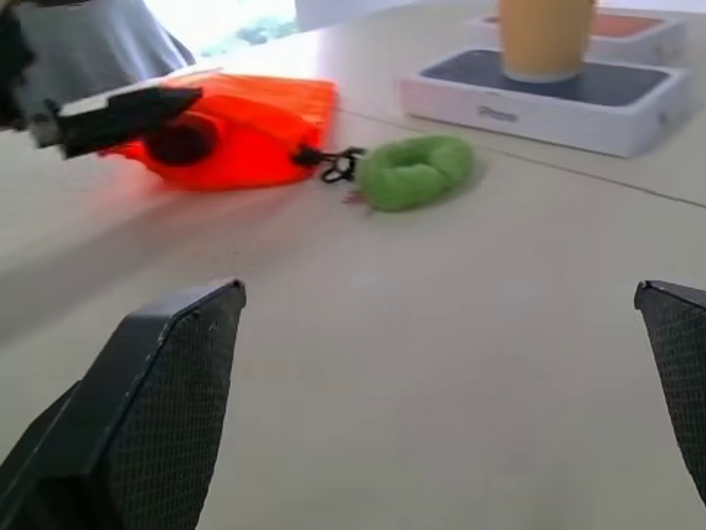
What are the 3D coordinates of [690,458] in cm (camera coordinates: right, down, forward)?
(5.0, 2.9, 8.2)

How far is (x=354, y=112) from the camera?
474 mm

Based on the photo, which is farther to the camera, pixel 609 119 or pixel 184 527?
pixel 609 119

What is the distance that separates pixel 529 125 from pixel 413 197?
11.5cm

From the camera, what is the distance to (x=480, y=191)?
32.3 cm

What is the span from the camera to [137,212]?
1.186ft

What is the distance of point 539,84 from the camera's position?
15.02 inches

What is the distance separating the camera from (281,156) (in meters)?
0.360

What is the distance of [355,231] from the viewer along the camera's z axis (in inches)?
12.04

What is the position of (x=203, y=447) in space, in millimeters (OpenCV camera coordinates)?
(-20, 25, 81)

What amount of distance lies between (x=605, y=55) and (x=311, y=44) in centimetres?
34.6

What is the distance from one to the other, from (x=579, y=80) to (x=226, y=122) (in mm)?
232

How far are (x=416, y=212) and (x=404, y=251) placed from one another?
0.039m

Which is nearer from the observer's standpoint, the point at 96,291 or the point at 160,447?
the point at 160,447

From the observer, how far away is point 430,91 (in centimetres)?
41.3

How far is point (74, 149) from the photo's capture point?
0.325 m

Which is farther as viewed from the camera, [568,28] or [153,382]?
[568,28]

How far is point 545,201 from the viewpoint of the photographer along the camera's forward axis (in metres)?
0.303

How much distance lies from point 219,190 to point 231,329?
0.940ft

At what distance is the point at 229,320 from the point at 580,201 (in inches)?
9.83

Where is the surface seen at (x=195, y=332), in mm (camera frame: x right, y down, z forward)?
(-21, 9, 79)
